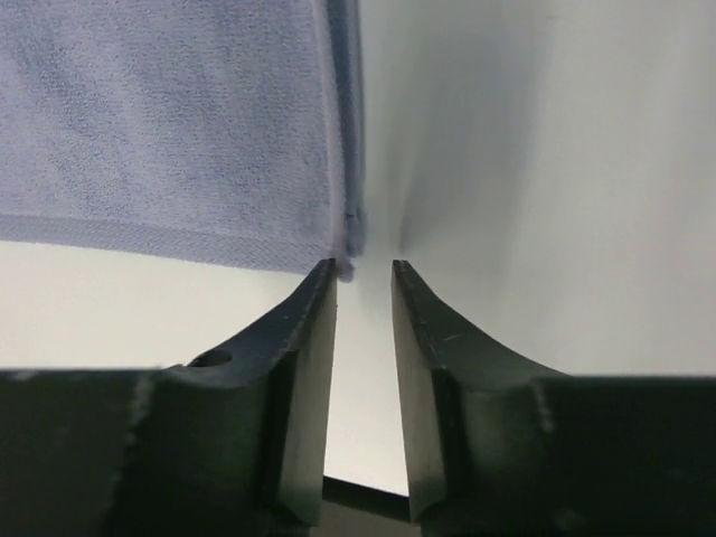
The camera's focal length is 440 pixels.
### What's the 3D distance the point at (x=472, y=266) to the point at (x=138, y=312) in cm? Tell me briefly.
Just about 17.3cm.

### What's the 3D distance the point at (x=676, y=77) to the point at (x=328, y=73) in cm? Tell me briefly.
Just about 10.2cm.

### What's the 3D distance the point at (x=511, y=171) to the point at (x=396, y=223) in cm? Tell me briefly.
Just about 4.4cm.

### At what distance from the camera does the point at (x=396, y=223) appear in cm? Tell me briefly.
16.1cm or so.

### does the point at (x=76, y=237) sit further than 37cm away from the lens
No.

